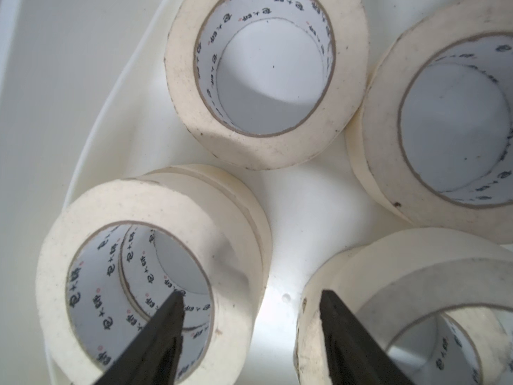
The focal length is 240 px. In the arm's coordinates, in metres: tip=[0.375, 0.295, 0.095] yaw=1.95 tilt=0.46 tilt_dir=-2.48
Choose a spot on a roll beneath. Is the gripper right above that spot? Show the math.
Roll beneath: at (142, 239)
Going straight down, the gripper lands at: (261, 282)
Error right in the image: about -0.090 m
Error up in the image: about 0.002 m
Image right, in the arm's axes = (cos(yaw), sin(yaw)) = (cos(1.95), sin(1.95)) = (-0.370, 0.929)
Image up, in the arm's axes = (-sin(yaw), cos(yaw)) = (-0.929, -0.370)
Move = error right * image right + error up * image up = -0.090 * (-0.370, 0.929) + 0.002 * (-0.929, -0.370) = (0.031, -0.084) m
New position = tip + move = (0.375, 0.295) + (0.031, -0.084) = (0.406, 0.211) m
Length of the move = sqrt(0.031^2 + (-0.084)^2) = 0.090 m
Lined up (within 0.02 m)? 0.090 >= 0.02, so no
